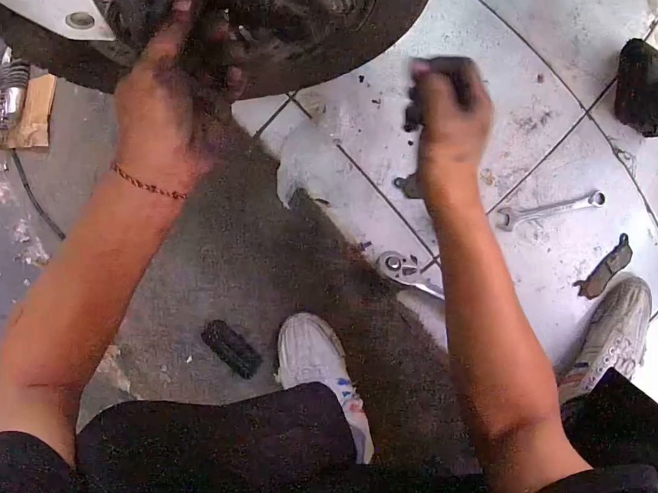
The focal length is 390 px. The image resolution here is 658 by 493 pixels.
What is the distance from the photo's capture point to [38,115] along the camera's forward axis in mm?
660

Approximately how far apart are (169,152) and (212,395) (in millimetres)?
544

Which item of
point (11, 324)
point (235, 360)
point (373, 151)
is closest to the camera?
point (11, 324)

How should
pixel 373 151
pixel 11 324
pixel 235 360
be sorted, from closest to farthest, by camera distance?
pixel 11 324 < pixel 373 151 < pixel 235 360

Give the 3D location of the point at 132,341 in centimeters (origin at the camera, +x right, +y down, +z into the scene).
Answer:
(-39.2, 20.0, 69.9)

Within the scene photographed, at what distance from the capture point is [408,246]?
512mm

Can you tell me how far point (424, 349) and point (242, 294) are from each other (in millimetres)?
294

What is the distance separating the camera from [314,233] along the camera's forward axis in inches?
21.64

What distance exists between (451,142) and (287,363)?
0.405 m

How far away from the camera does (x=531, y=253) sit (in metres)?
0.469

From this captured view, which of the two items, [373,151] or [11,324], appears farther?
[373,151]

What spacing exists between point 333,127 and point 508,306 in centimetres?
33.4

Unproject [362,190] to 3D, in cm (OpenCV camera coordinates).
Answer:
(4.7, -7.5, 52.0)

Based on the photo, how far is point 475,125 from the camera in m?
0.272

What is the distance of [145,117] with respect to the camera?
204mm

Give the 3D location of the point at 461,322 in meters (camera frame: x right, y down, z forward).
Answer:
(0.121, 0.067, 0.329)

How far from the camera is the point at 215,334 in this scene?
62.7cm

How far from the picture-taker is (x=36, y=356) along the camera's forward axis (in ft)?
0.699

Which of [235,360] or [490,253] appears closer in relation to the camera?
[490,253]

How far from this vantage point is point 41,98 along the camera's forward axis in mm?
653

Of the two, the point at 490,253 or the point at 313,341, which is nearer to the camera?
the point at 490,253

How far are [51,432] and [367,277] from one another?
427 mm

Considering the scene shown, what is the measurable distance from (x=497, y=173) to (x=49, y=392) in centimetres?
52.7
